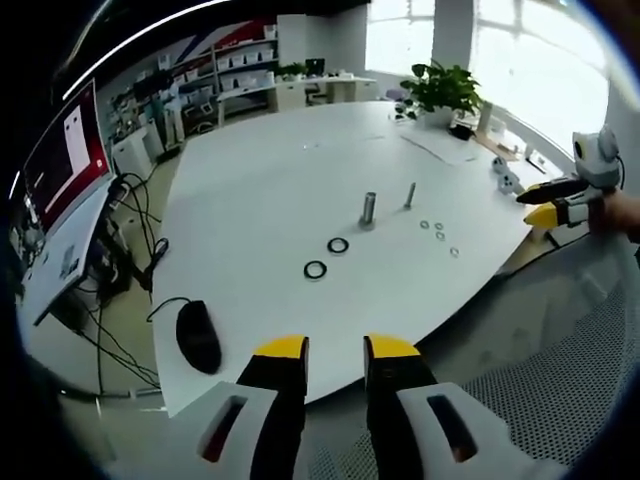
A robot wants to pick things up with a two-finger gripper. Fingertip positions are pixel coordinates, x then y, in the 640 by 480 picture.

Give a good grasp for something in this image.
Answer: [[355, 213], [382, 205]]

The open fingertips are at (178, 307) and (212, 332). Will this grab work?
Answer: No

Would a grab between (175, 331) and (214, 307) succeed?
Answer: Yes

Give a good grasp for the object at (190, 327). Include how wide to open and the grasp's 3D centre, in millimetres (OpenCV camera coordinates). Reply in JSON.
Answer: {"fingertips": [[178, 349], [222, 325]], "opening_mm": 87, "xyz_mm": [-190, 134, 234]}

